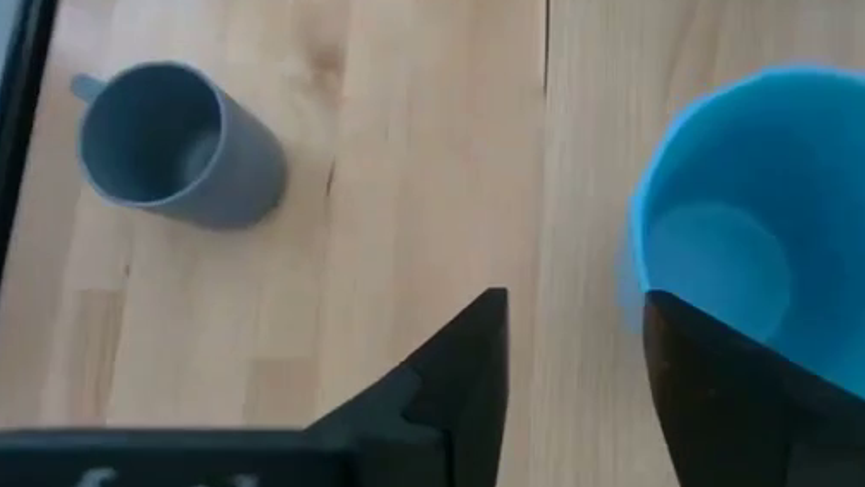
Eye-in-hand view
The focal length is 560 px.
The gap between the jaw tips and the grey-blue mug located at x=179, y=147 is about 0.370 meters.
